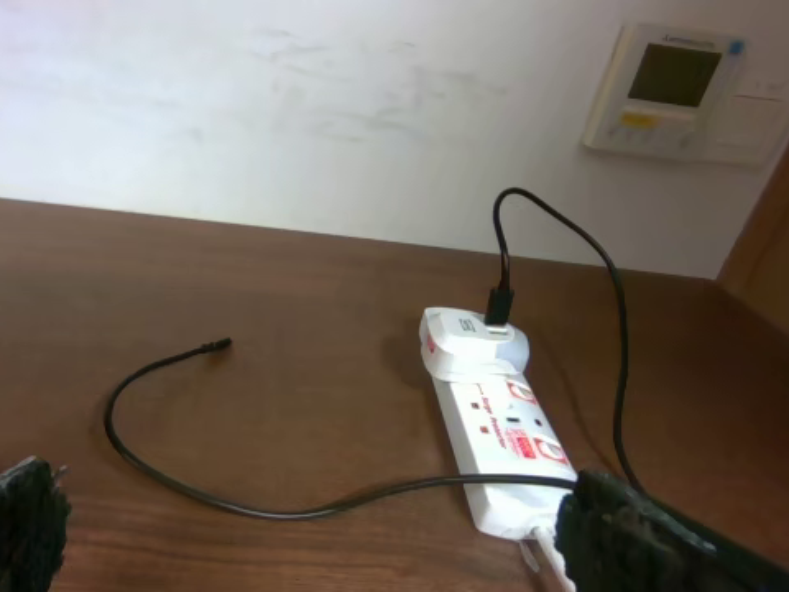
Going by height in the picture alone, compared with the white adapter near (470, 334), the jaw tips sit lower.
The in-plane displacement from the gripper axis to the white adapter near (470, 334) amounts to 103 mm right and 105 mm down.
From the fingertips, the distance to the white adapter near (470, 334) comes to 290 mm.
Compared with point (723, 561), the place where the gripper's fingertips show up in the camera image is higher.
